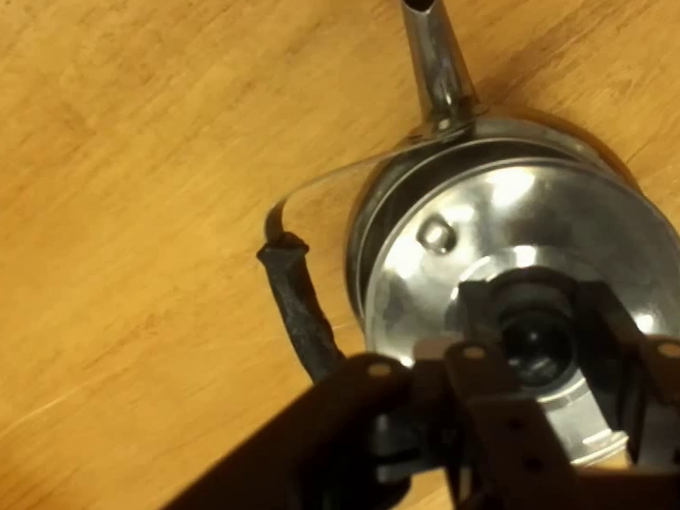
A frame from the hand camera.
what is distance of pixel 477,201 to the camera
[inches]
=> 6.8
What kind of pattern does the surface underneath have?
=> It has a streaky wood grain in warm yellow-brown tones.
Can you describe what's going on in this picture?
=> A shiny metal kettle with a spout and a black-gripped handle sits on a wooden surface. Its round metal lid is tilted or shifted from its opening, and a dark gripper is at the lid's black knob.
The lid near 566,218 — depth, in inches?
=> 6.7
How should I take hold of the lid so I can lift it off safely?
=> Grip the dark knob in the middle of the lid and lift it straight up, keeping it level.
